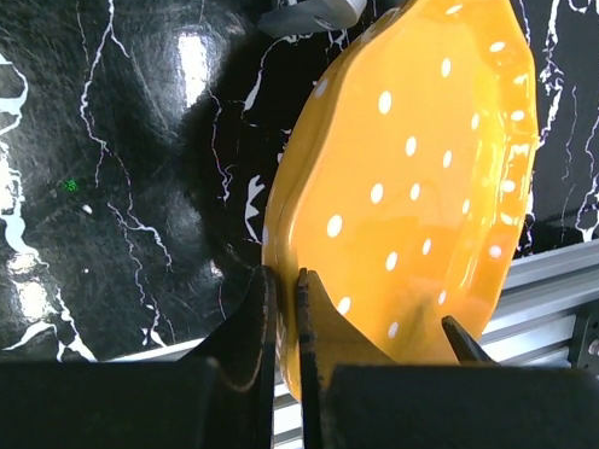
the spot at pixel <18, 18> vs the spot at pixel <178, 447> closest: the spot at pixel <178, 447>
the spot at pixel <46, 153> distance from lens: 19.6 centimeters
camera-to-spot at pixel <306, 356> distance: 8.0 centimeters
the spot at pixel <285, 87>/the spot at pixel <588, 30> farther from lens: the spot at pixel <588, 30>
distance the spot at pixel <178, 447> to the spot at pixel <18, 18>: 20.0 centimeters
